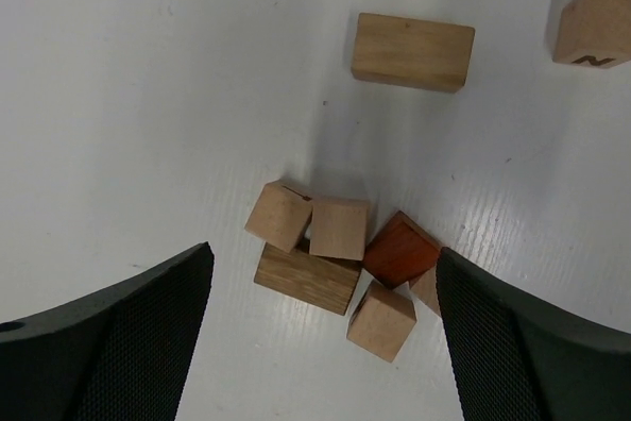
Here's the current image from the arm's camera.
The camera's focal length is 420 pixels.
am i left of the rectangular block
yes
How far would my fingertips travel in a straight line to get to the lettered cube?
6.9 inches
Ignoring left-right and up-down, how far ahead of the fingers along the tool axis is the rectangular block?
4.4 inches
